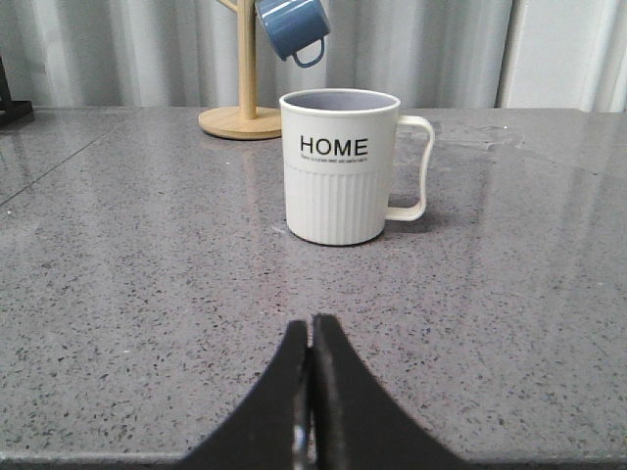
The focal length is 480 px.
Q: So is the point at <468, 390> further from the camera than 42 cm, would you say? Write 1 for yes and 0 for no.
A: 0
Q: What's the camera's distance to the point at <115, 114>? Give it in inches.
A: Maybe 27.3 in.
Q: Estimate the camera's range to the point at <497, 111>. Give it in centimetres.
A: It's roughly 73.8 cm from the lens.
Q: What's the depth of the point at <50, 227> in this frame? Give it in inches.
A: Somewhere near 14.3 in.
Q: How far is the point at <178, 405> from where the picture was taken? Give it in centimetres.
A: It's about 21.0 cm away.
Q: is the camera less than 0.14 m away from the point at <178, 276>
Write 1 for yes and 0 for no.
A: 0
